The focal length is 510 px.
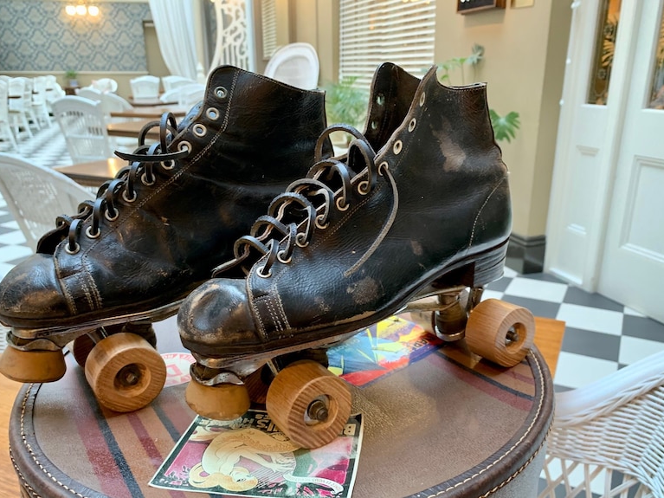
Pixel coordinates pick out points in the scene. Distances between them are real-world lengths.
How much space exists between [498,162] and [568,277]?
1.92m

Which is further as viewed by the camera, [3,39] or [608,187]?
[3,39]

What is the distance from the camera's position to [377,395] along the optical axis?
0.60 m

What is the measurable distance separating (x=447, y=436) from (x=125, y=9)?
41.0ft

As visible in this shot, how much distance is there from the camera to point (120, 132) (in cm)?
268

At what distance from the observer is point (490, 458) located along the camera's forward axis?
49 centimetres

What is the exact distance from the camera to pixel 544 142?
88.7 inches

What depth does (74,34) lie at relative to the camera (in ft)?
35.9

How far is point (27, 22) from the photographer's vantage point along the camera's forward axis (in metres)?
10.6

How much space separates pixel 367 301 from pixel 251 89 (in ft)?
0.90

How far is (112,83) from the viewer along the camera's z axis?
359 inches

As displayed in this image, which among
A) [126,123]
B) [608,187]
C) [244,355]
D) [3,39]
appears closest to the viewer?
[244,355]

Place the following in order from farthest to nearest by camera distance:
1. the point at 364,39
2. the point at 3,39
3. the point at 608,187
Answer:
1. the point at 3,39
2. the point at 364,39
3. the point at 608,187

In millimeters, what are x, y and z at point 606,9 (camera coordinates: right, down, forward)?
(1071, -932, 1990)

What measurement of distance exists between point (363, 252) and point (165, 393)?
287mm

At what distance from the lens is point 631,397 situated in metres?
0.65

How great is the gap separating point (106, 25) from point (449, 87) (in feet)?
40.9

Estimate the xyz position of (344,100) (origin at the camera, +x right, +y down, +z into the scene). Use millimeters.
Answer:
(79, -899, 3103)

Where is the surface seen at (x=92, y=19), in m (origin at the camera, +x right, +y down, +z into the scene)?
(-5.07, -4.85, 10.95)

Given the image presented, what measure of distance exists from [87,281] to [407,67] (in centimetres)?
315

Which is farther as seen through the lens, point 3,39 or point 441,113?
point 3,39

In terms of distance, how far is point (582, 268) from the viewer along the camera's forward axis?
2267 mm

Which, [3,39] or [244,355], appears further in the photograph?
[3,39]
